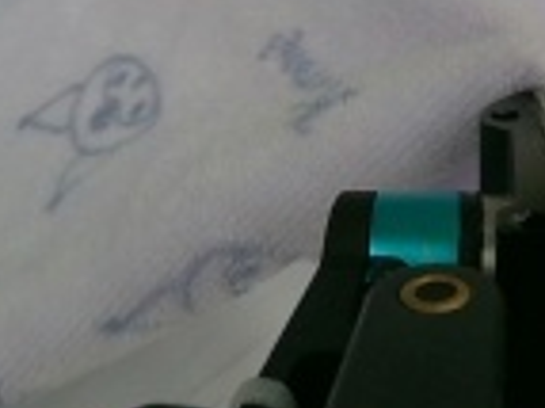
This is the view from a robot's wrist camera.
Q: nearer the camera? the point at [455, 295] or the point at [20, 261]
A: Closer: the point at [455, 295]
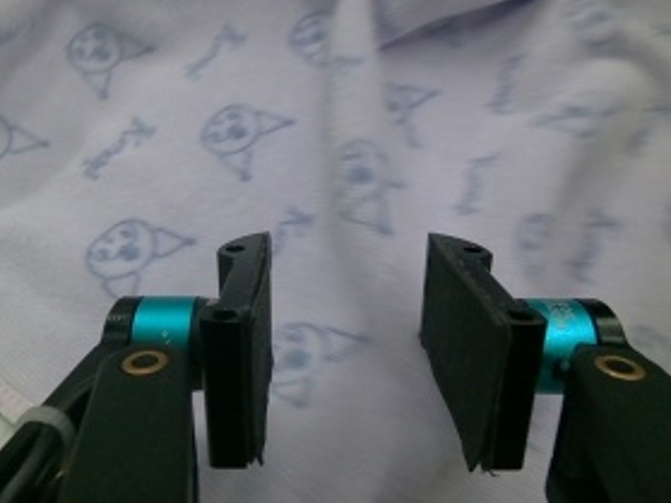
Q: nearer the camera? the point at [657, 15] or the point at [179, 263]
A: Closer: the point at [179, 263]
